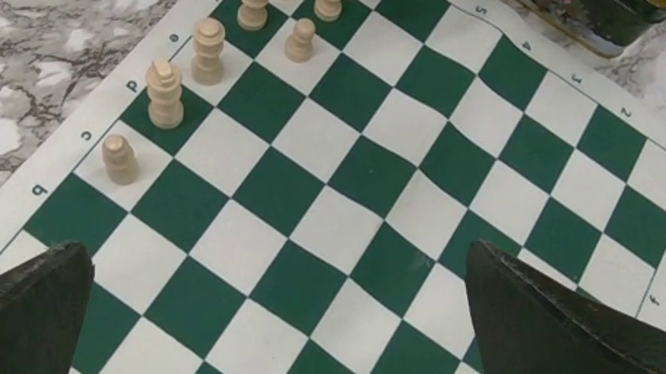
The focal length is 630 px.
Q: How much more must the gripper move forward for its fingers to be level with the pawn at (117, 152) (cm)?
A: 11.6 centimeters
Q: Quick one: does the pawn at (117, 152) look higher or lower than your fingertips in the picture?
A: higher
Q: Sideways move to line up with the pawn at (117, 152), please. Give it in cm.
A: 7.9 centimeters to the left
